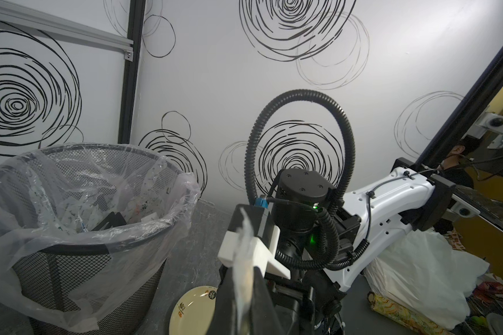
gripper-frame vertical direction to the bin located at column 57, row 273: down
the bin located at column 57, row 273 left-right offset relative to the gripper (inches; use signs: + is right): -8
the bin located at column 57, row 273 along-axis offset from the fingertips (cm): 7
